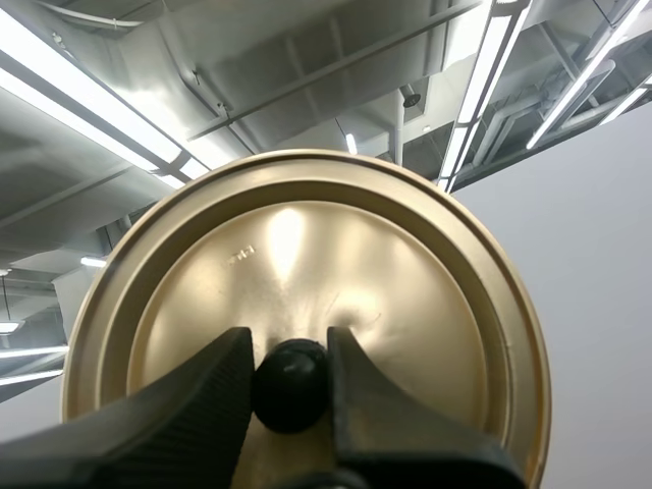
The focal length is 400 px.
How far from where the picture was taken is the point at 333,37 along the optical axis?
1822 millimetres

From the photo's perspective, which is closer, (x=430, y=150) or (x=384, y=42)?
(x=384, y=42)

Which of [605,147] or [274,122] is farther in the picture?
[274,122]

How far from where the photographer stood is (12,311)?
3610 mm

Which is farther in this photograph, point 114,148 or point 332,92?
point 332,92

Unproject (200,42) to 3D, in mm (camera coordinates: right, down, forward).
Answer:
(-568, -860, 1679)

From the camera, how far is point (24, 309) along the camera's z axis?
374.9cm

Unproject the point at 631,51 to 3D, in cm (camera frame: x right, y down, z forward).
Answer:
(300.3, -193.8, 396.1)

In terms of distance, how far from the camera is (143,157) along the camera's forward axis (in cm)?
184.3

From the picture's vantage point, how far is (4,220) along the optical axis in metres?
2.174

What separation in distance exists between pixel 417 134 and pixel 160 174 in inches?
91.52

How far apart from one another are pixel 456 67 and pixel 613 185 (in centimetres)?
279.3

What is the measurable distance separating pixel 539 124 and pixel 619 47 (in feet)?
3.092

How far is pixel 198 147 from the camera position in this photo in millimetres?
2183

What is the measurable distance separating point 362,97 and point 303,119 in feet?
1.208

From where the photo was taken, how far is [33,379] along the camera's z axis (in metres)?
3.866

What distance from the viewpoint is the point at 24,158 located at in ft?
6.047

